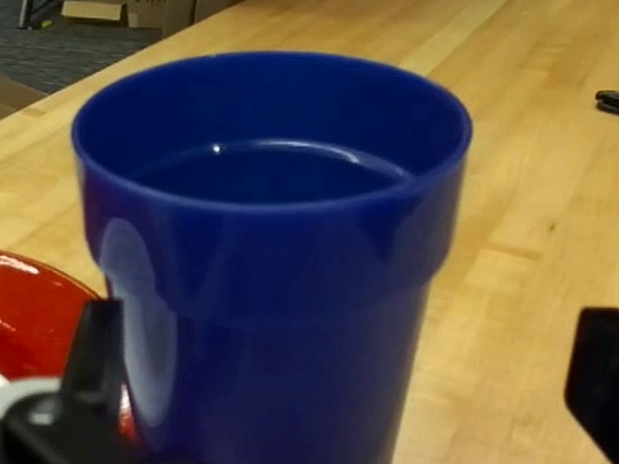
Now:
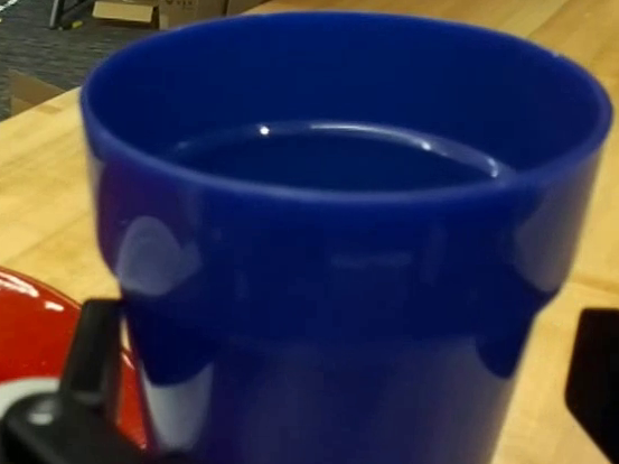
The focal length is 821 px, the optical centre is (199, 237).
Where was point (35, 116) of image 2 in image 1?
[21, 118]
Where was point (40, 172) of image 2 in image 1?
[31, 169]
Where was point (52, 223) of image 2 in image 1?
[44, 214]
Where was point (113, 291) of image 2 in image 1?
[99, 279]
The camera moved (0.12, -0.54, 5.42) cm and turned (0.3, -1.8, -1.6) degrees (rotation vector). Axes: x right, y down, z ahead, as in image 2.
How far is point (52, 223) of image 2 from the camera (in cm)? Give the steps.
In image 1: (44, 214)
Lens distortion: small
Without the rotation = (44, 214) rotated by (-0.3, 1.8, 1.6) degrees = (71, 214)
Disparity in x = 71 - 52 = 19 px
Pixels from centre = 71 - 199 = -128 px
Depth = (focal length * move right - pixels from centre * move ahead) / disparity = (821 * 0.12 - (-128) * 5.42) / 19 = (98.52 - (-693.76)) / 19 = 792.28 / 19 = 41.7 cm
